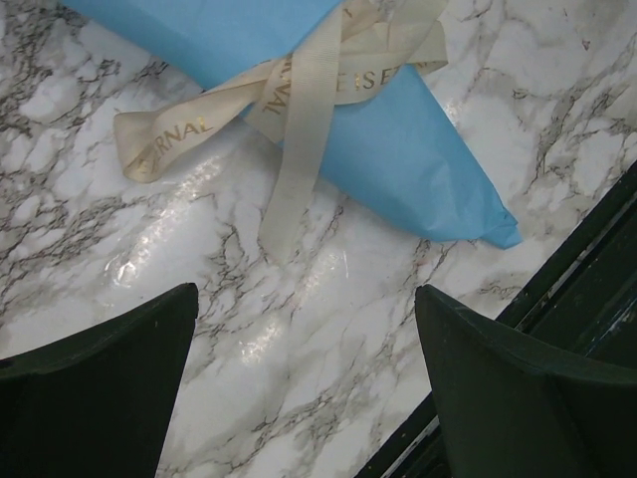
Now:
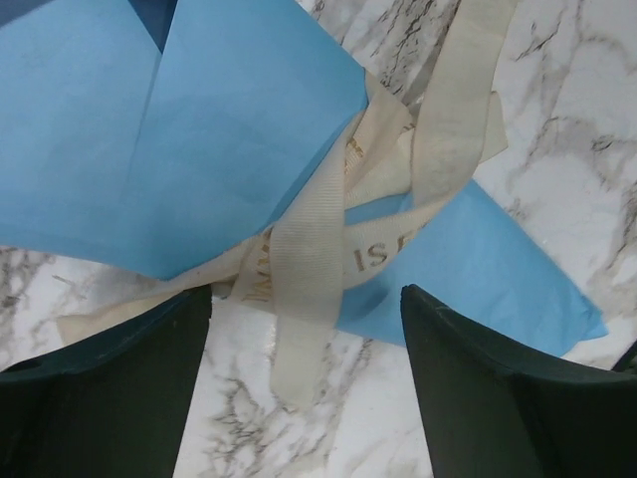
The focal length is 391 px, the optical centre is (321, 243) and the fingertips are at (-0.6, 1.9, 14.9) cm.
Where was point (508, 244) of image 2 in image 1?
[444, 130]
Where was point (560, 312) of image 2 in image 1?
[483, 201]
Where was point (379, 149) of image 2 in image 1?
[362, 23]
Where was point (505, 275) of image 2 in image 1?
[441, 150]
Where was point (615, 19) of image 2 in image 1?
[529, 8]
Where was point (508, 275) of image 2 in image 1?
[443, 151]
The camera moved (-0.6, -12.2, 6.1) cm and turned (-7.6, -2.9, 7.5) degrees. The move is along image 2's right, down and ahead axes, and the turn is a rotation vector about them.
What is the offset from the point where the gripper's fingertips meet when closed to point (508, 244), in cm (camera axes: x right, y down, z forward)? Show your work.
Same point in image 1: (444, 130)
Lens distortion: small
With the camera's turn undone = (444, 130) rotated by (7.6, 2.9, -7.5) degrees = (453, 51)
Parallax in y = 51 − 244 = -193 px
Pixels from centre = 51 − 243 = -192 px
Depth = (focal length × move down − pixels from centre × move ahead) ÷ parallax = (391 × (-12.2) − (-192) × 6.1) ÷ (-193) = (-4770.2 − (-1171.2)) ÷ (-193) = -3599 ÷ (-193) = 18.6 cm
Right of the camera = (x − centre x) × depth ÷ focal length = (508 − 321) × 18.6 ÷ 391 = 8.9 cm
Down from the camera = (y − centre y) × depth ÷ focal length = (244 − 243) × 18.6 ÷ 391 = 0.0 cm
From the fingertips = (right, down, depth) − fingertips = (8.9, 0.0, 18.6) − (-0.6, 1.9, 14.9) = (9.5, -1.9, 3.7) cm
Between the fingers? no
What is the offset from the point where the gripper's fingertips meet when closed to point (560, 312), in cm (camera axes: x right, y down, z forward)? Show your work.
Same point in image 1: (483, 201)
Lens distortion: small
With the camera's turn undone = (483, 201) rotated by (7.6, 2.9, -7.5) degrees = (501, 123)
Parallax in y = 123 − 312 = -189 px
Pixels from centre = 123 − 243 = -120 px
Depth = (focal length × move down − pixels from centre × move ahead) ÷ parallax = (391 × (-12.2) − (-120) × 6.1) ÷ (-189) = (-4770.2 − (-732)) ÷ (-189) = -4038.2 ÷ (-189) = 21.4 cm
Right of the camera ≈ 13.3 cm
Down from the camera ≈ 3.8 cm
From the fingertips = (right, down, depth) − fingertips = (13.3, 3.8, 21.4) − (-0.6, 1.9, 14.9) = (13.9, 1.9, 6.5) cm
Between the fingers? no
